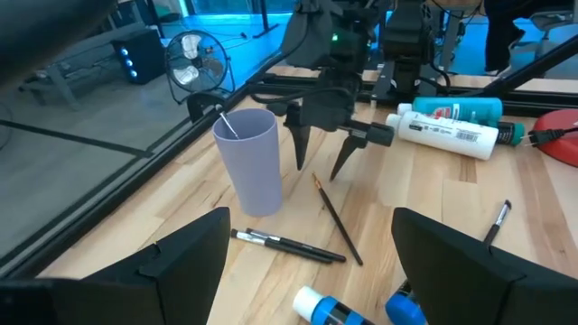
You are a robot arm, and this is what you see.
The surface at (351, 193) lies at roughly 42 cm from the camera.
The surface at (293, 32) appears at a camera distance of 32 cm.
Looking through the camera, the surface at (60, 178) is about 207 cm away.
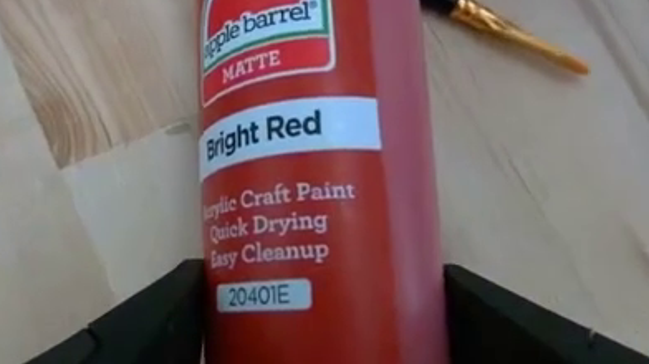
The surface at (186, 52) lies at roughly 12 cm from the camera.
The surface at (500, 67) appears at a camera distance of 14 cm.
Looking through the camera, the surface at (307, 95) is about 9 cm away.
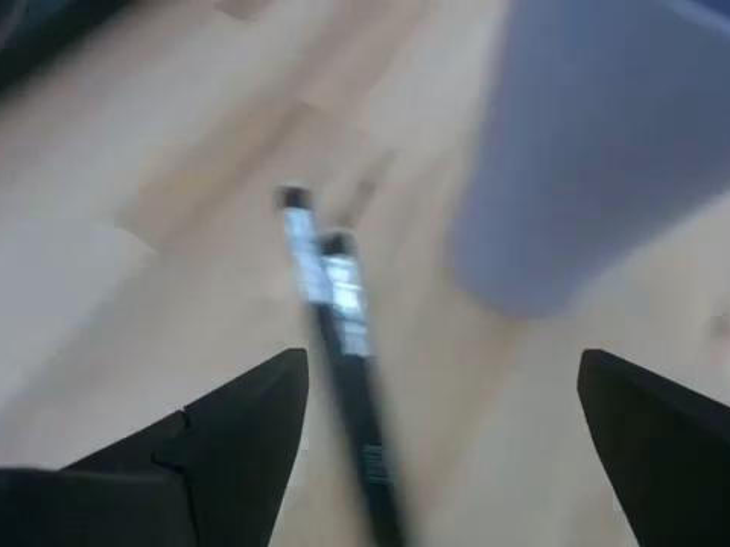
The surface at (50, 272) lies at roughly 18 cm from the camera.
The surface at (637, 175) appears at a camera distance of 10 cm.
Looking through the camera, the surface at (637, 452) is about 8 cm away.
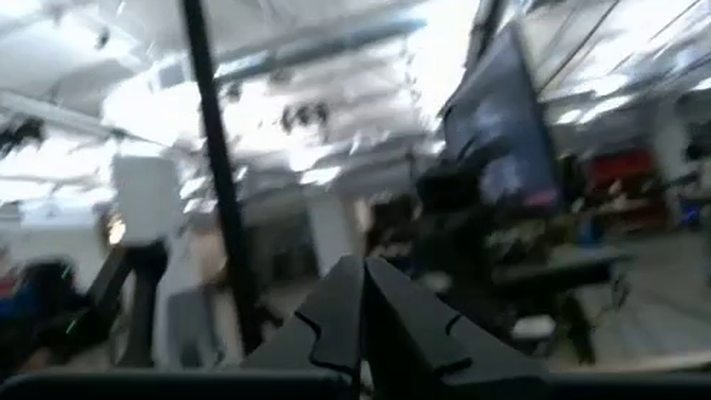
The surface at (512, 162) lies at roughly 119 cm from the camera.
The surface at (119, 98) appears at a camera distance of 377 cm.
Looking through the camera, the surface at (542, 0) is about 353 cm away.
